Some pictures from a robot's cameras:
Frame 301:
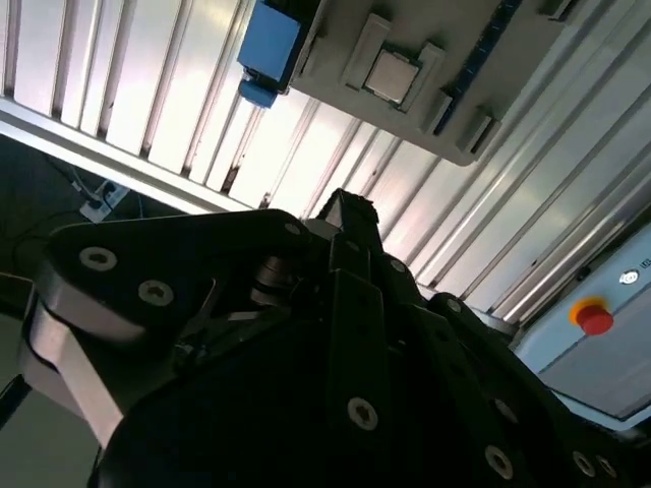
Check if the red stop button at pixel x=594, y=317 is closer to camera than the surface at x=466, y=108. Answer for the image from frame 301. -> no
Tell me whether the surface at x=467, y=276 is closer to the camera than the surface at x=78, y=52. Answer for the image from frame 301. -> no
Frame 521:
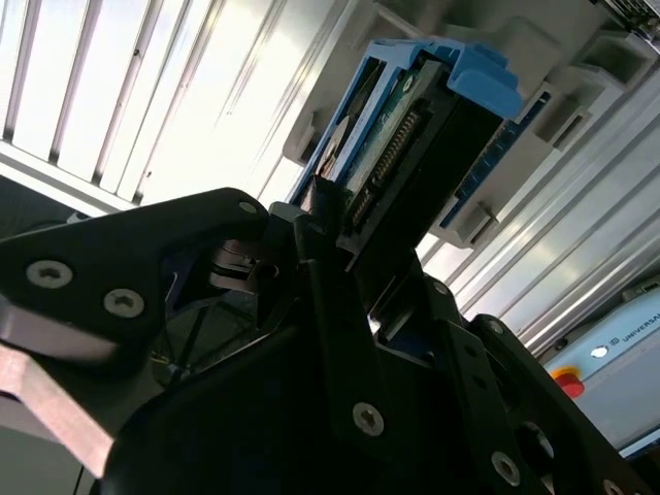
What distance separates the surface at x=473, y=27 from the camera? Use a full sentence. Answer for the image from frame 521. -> The distance between the lens and the surface at x=473, y=27 is 310 mm.
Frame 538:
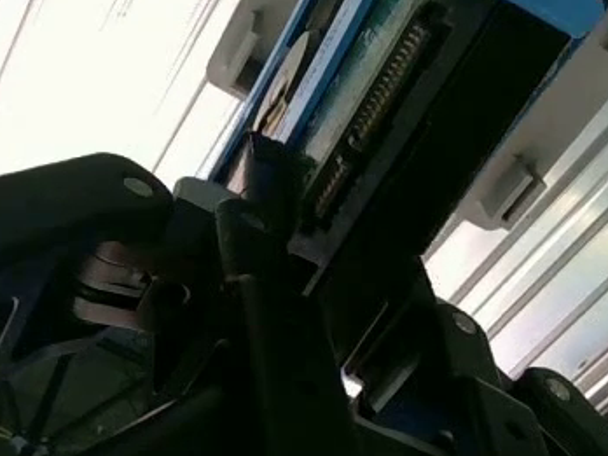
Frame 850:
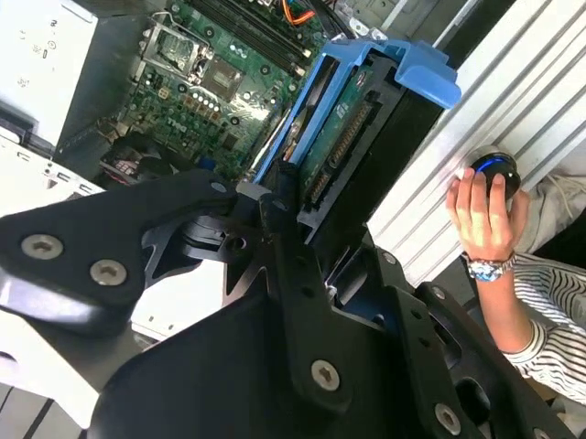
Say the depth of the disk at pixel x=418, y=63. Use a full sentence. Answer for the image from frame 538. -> The disk at pixel x=418, y=63 has a depth from the camera of 107 mm.
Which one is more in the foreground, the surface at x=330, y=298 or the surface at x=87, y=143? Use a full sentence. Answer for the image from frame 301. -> Of the surface at x=87, y=143 and the surface at x=330, y=298, the one nearer the lens is the surface at x=330, y=298.
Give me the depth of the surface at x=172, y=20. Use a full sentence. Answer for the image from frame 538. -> Judging by eye, the surface at x=172, y=20 is 384 mm from the camera.
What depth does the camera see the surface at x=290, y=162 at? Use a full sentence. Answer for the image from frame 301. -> The distance from the camera to the surface at x=290, y=162 is 372 mm.
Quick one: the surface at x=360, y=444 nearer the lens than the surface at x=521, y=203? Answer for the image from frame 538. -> yes
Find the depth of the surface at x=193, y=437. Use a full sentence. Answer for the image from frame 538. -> The camera's distance to the surface at x=193, y=437 comes out to 77 mm.
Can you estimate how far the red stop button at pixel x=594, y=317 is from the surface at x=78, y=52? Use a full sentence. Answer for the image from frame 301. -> The 3D distance between the surface at x=78, y=52 and the red stop button at pixel x=594, y=317 comes to 518 mm.
